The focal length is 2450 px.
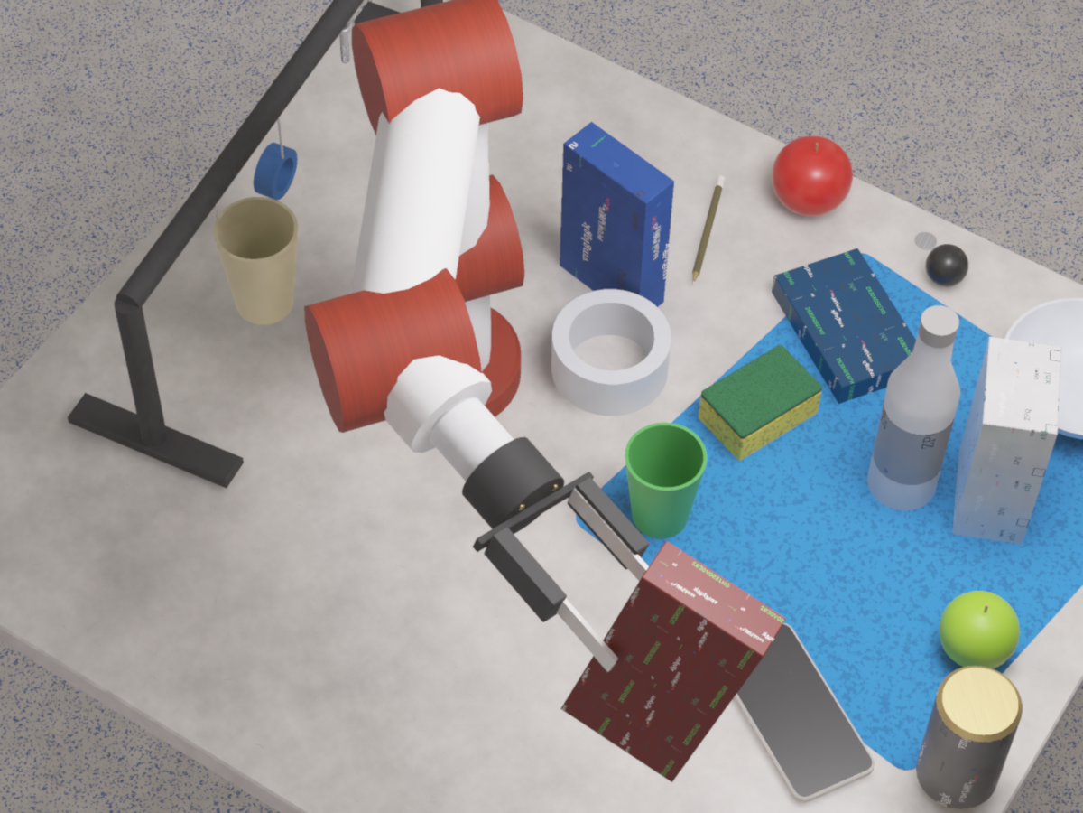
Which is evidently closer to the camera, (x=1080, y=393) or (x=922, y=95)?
(x=1080, y=393)

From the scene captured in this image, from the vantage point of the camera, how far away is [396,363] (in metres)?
1.775

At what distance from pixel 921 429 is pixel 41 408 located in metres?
0.772

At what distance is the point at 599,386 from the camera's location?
2146 mm

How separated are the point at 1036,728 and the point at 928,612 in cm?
13.4

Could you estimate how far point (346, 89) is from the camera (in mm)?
2404

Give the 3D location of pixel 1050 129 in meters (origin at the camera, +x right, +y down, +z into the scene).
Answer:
(0.684, -0.371, 3.296)

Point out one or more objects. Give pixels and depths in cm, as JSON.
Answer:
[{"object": "sponge", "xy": [760, 402], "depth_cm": 214.2}, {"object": "ball", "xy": [947, 265], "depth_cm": 224.0}]

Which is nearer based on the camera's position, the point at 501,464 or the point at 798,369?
the point at 501,464

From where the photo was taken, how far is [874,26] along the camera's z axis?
3403 millimetres

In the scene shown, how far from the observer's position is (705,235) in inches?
90.29

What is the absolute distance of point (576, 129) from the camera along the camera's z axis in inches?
93.61

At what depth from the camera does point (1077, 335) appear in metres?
2.219

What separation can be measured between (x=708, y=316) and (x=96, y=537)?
0.587m

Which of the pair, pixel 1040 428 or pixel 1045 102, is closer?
pixel 1040 428

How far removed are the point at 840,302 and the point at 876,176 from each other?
1.054 metres

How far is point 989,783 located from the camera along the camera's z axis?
76.03 inches

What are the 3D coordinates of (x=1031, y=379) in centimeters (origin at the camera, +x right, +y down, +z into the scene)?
(40.0, -2.2, 200.2)
